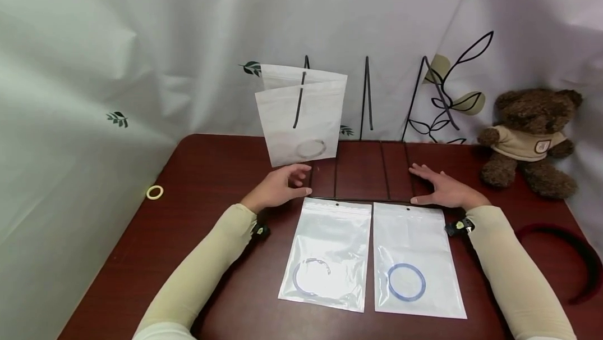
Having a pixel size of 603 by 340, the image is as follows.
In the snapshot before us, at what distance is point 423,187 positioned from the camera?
23.91 inches

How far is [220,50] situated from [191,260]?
0.44 metres

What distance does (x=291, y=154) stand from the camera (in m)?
0.60

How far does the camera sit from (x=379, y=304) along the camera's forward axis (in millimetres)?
460

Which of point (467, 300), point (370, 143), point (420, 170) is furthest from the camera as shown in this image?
point (370, 143)

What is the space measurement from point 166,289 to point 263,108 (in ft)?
1.21

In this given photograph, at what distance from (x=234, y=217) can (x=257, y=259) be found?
0.12 m

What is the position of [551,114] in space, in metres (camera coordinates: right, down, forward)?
(0.514, -0.127, 0.483)

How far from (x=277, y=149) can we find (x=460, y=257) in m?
0.46

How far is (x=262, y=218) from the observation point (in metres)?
0.60

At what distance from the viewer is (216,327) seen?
47.3 cm

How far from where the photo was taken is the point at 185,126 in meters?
0.76

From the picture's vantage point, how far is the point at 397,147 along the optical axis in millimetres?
706

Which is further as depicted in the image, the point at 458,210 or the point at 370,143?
the point at 370,143

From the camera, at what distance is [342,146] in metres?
0.73

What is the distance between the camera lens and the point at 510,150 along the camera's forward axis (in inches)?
22.78

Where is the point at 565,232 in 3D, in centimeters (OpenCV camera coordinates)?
(54.2, 14.2, 47.8)

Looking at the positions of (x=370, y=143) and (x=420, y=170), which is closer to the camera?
(x=420, y=170)

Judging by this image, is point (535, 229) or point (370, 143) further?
point (370, 143)

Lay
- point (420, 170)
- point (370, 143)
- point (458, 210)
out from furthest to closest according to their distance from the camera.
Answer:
point (370, 143)
point (420, 170)
point (458, 210)

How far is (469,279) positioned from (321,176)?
0.40 metres

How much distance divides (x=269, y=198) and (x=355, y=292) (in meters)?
0.26

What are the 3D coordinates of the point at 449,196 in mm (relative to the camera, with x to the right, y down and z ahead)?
(311, 61, 515)
